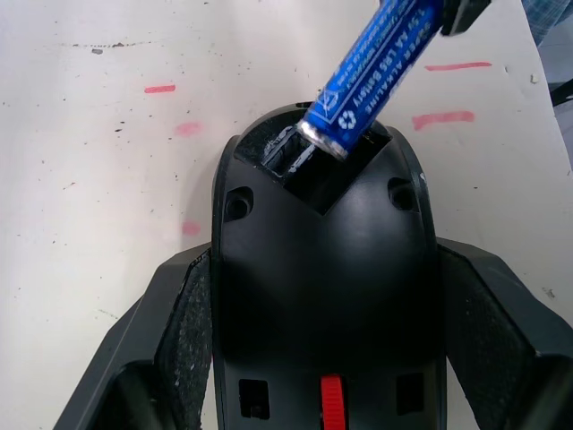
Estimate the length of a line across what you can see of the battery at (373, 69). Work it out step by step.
Actual size ≈ 1.3 cm
Opposite edges: (349, 52), (397, 86)
Apparent size = √((397 - 349)² + (86 - 52)²) = 59 px
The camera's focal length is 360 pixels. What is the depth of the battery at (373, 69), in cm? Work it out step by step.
Distance from the camera = focal length × actual size / apparent size = 360 × 1.3 / 59 = 7.9 cm
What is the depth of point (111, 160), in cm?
11.9
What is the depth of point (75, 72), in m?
0.128
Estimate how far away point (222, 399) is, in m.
0.085
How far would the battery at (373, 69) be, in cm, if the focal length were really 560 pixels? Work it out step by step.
Distance from the camera = focal length × actual size / apparent size = 560 × 1.3 / 59 = 12.3 cm
